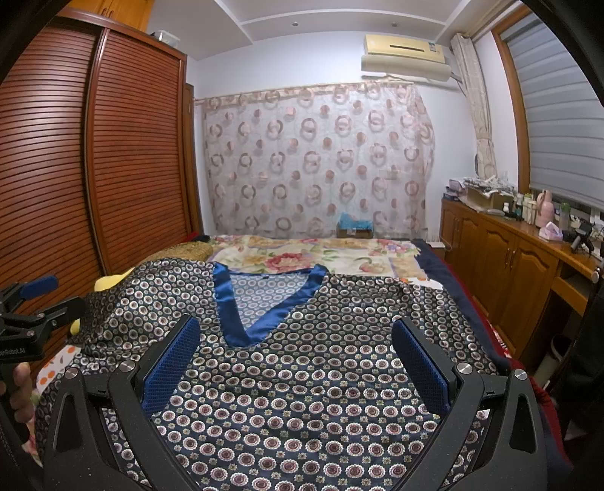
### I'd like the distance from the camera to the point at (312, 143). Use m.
Its depth is about 1.966m.

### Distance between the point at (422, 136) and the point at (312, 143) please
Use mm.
About 1054mm.

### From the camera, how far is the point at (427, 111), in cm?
That's 163.7cm.

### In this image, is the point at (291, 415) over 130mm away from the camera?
yes

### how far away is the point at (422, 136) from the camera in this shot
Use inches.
Roughly 68.1in.

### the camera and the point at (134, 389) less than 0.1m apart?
yes

